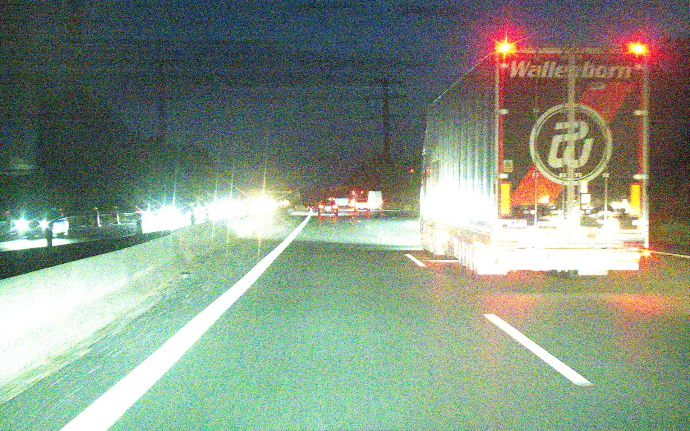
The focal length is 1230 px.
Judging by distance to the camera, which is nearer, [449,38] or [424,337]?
[424,337]

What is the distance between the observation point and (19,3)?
13928 millimetres

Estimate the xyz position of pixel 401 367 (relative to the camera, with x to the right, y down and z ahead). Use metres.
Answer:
(0.54, 1.44, 11.43)

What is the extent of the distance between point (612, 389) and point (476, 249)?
48.7 feet

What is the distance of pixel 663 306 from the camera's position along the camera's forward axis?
1818cm

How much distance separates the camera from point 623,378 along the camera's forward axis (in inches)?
426

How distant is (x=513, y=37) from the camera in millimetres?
18897

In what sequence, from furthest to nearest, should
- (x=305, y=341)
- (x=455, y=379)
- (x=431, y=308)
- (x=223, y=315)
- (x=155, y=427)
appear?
(x=431, y=308), (x=223, y=315), (x=305, y=341), (x=455, y=379), (x=155, y=427)

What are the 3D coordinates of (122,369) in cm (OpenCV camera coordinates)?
(-198, 141, 1107)

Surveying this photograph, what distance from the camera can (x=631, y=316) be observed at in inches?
660

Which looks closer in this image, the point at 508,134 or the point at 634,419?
the point at 634,419

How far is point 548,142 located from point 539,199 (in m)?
0.89

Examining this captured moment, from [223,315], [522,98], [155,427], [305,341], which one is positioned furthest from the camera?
[522,98]

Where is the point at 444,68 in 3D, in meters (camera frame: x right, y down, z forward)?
(1.60, -2.23, 19.29)

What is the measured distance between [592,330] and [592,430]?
664 cm

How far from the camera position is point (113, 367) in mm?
11247

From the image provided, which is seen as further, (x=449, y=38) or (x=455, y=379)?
(x=449, y=38)

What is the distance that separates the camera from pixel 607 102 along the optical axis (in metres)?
19.0

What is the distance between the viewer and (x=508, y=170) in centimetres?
1955

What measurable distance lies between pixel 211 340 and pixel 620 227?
26.9ft

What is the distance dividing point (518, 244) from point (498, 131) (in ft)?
8.63

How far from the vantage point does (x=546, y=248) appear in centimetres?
1914

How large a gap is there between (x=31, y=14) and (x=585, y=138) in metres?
8.96
